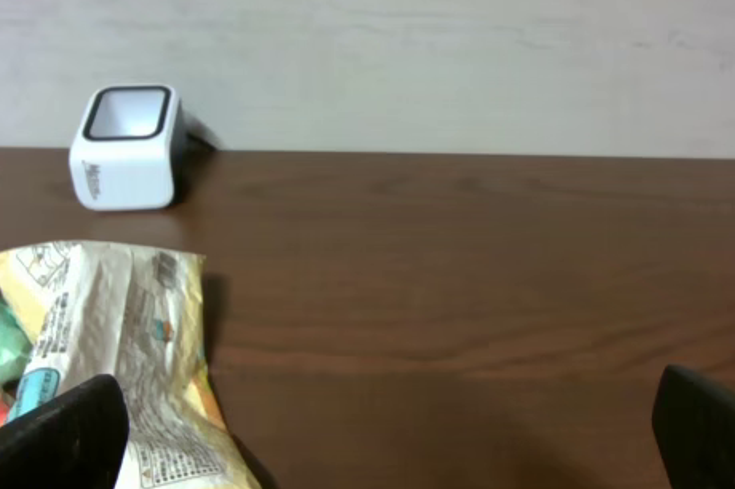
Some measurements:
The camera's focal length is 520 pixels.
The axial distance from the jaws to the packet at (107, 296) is 156 millimeters.
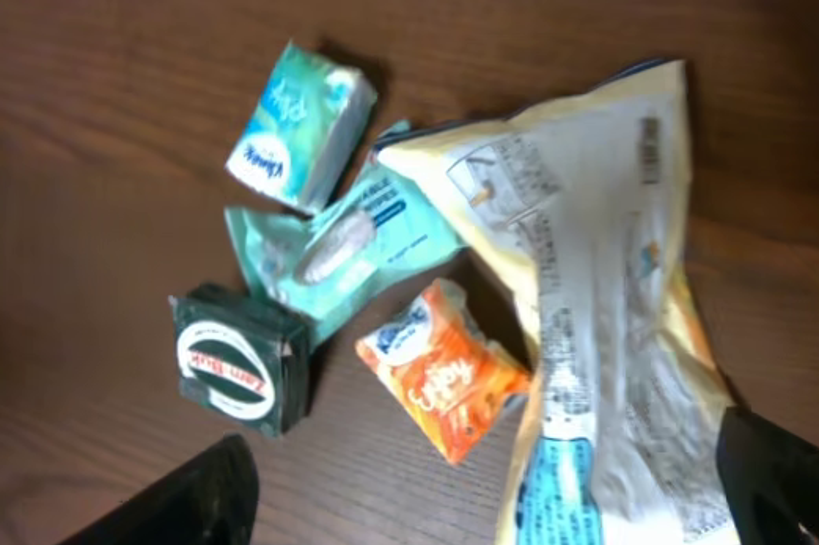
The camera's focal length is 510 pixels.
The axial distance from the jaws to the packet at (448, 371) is 108 millimeters.
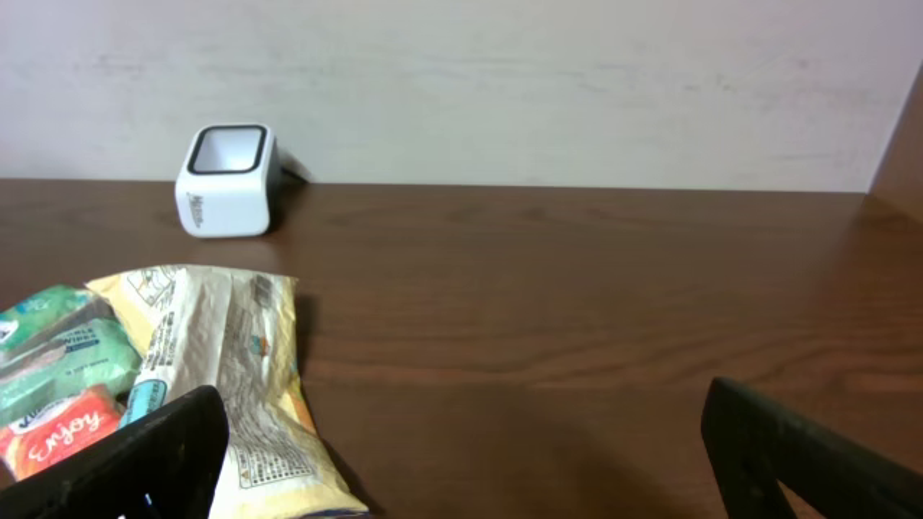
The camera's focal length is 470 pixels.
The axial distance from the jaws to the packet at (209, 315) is 155 millimeters.
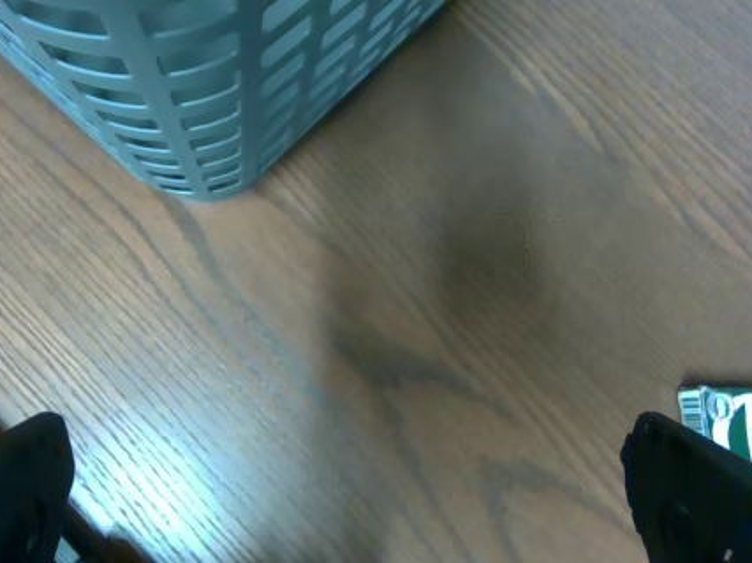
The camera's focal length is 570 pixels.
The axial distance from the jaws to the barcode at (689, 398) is 200 millimeters.
